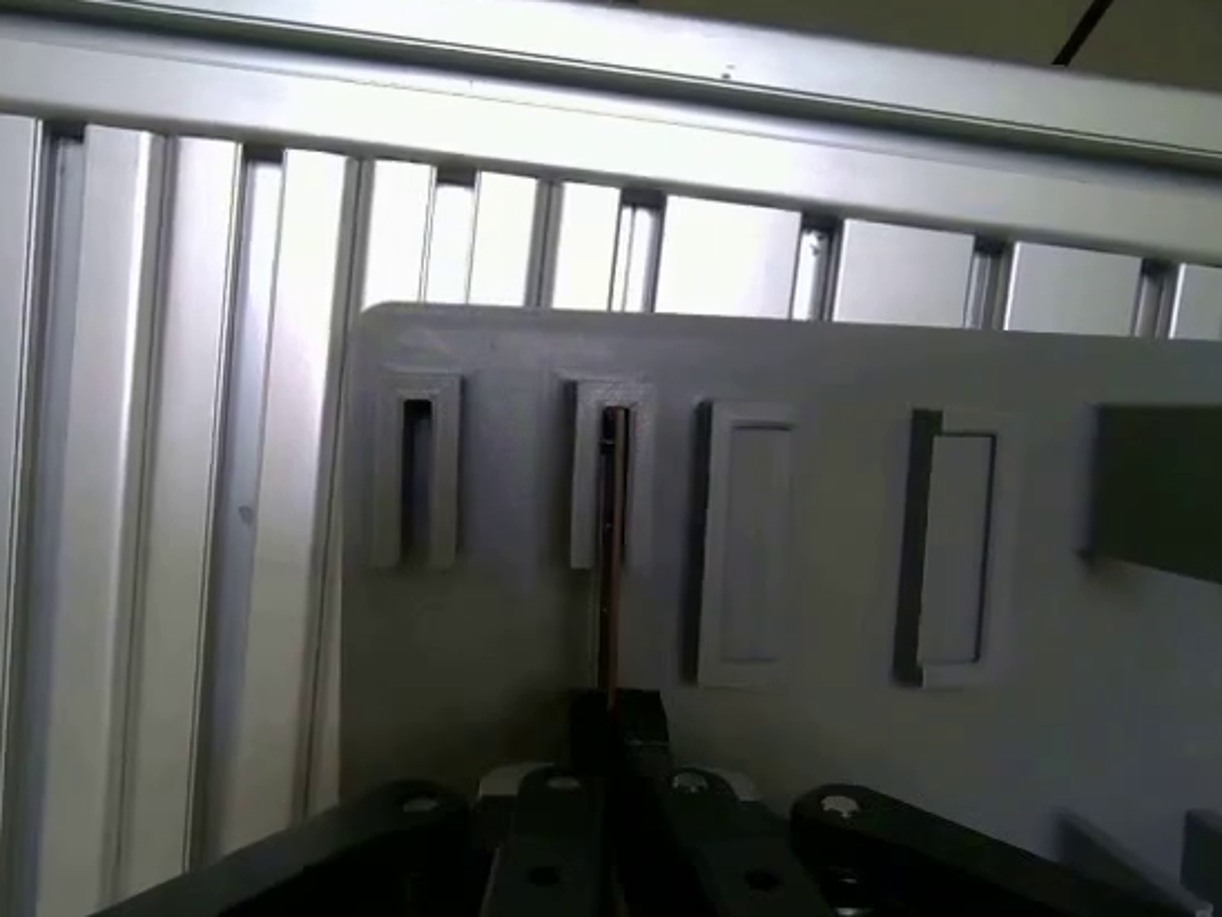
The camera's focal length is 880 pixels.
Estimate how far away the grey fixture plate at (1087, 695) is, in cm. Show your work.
Real size ≈ 10.0 cm
Edges: (786, 797), (811, 325)
Size in the image = √((811 − 786)² + (797 − 325)²) = 473 px
Distance = focal length × real size ÷ size in the image = 880 × 10.0 ÷ 473 = 18.6 cm
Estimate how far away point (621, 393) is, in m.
0.17
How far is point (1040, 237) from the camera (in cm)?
19.2
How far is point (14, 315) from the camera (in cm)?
17.8
